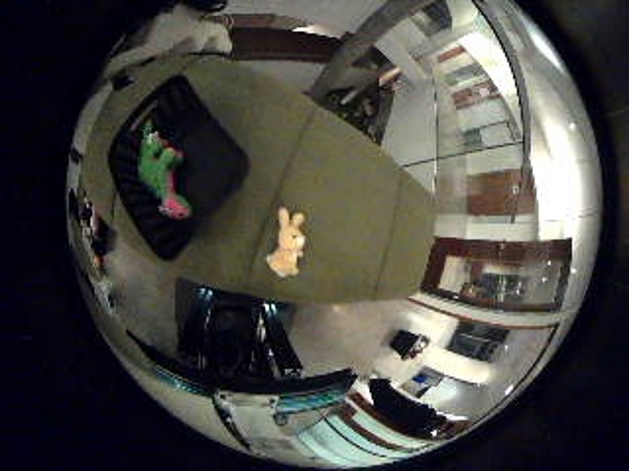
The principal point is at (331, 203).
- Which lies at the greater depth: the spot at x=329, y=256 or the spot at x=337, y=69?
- Of the spot at x=329, y=256 and the spot at x=337, y=69, the one with the larger depth is the spot at x=337, y=69.
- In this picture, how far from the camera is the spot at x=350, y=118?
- Looking through the camera, the spot at x=350, y=118 is about 4.32 meters away.
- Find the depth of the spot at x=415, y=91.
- The camera's distance to the spot at x=415, y=91 comes out to 3.53 meters.
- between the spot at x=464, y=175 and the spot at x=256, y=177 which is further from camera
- In this photo, of the spot at x=464, y=175 and the spot at x=256, y=177, the more distant one is the spot at x=464, y=175.
